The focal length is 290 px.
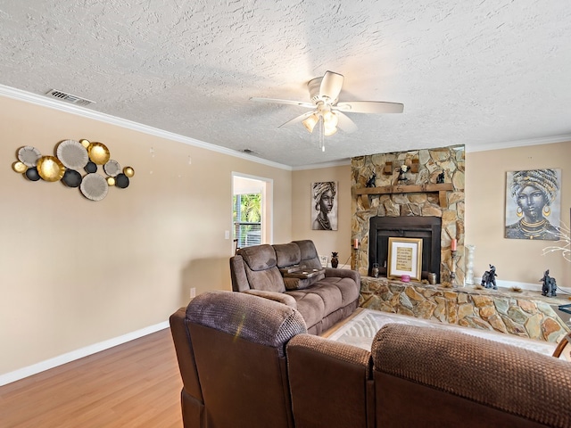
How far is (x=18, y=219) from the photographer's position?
8.11 ft

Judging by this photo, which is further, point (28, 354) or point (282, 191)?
point (282, 191)

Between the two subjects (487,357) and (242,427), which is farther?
(242,427)

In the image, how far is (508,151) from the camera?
13.1ft

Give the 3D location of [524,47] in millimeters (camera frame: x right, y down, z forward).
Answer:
(1426, -994, 1757)

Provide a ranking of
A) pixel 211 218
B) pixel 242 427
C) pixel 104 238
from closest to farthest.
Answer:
pixel 242 427 → pixel 104 238 → pixel 211 218

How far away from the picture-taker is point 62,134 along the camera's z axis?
2.73m

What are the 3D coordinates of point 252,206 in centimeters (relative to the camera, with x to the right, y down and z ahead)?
(-79, -18, 697)

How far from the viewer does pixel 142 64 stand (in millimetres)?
2010

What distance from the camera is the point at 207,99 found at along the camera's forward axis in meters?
2.59

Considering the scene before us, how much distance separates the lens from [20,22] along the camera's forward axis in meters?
1.58

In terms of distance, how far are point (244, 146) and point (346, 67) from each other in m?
2.47

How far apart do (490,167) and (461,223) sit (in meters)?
0.87

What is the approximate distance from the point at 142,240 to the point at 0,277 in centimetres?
121

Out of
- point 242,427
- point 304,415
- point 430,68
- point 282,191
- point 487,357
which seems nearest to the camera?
point 487,357

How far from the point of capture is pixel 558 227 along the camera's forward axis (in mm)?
3650

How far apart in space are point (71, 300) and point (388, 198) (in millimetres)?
4268

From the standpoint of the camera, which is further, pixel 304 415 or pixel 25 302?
pixel 25 302

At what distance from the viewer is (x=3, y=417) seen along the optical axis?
1988mm

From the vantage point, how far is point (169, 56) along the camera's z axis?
6.26 feet

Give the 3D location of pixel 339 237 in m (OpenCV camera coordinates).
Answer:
(0.99, 0.44, 5.41)

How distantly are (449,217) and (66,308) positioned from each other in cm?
471

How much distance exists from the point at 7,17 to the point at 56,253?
75.4 inches
